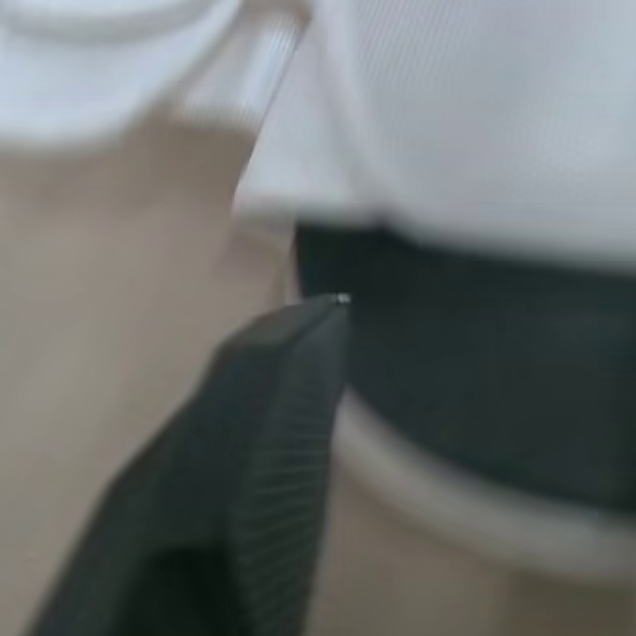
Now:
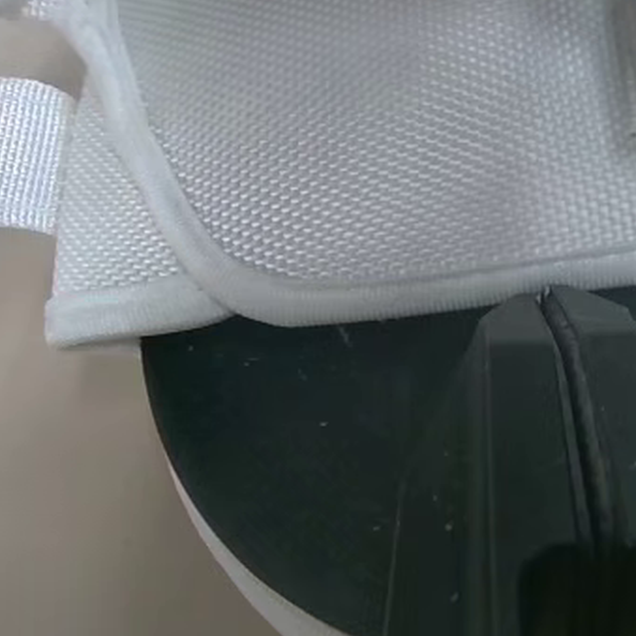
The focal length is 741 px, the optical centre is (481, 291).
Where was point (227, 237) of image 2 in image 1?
[394, 157]
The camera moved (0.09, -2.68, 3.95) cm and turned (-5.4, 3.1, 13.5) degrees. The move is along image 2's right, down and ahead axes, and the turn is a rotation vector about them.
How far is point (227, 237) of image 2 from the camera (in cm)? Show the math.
Same point in image 1: (394, 157)
Lens distortion: small
Without the rotation = (394, 157) rotated by (5.4, -3.1, -13.5) degrees = (313, 112)
Parallax in y = 112 − 237 = -125 px
Pixels from centre = 112 − 291 = -179 px
Depth = (focal length × move down − pixels from centre × move ahead) / parallax = (741 × (-2.68) − (-179) × 3.95) / (-125) = (-1985.88 − (-707.05)) / (-125) = -1278.83 / (-125) = 10.2 cm
